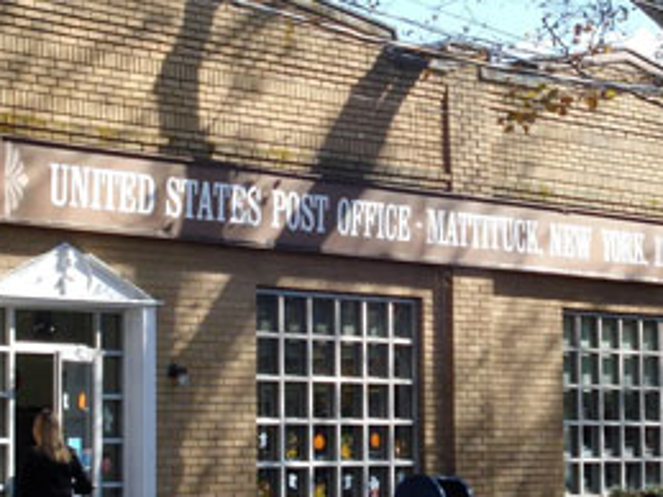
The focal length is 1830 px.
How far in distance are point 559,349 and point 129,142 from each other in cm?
579

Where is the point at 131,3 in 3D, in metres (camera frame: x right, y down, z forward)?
(-1.68, -2.06, 15.52)

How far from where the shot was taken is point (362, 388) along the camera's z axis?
675 inches

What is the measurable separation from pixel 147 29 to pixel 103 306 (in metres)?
2.42

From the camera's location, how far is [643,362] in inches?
795

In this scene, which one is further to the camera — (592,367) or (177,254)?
(592,367)

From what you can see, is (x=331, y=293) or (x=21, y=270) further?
(x=331, y=293)

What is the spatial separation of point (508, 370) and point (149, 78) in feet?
16.8

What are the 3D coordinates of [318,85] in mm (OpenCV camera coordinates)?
(-118, -1511, 17040)

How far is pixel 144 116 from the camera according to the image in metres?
15.5

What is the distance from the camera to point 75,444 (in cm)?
1495

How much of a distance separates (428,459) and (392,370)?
0.95 m

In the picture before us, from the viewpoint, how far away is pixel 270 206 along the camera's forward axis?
1626 centimetres

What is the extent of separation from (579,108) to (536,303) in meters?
2.32

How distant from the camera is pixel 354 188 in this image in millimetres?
17045

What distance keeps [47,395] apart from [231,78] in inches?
132

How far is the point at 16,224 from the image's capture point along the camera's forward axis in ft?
47.0

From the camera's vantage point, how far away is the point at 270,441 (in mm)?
16346

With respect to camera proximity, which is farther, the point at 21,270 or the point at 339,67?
the point at 339,67

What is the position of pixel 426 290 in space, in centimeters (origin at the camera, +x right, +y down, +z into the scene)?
(92, 41, 1773)

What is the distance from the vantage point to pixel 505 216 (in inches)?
724
